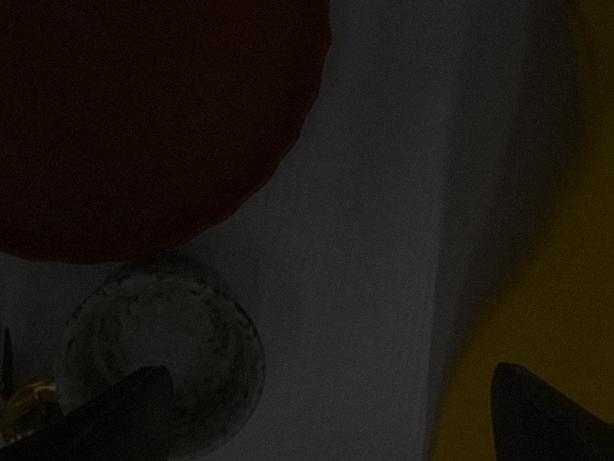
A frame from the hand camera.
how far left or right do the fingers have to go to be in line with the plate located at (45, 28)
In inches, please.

left 3.9

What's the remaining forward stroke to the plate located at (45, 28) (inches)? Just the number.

5.9

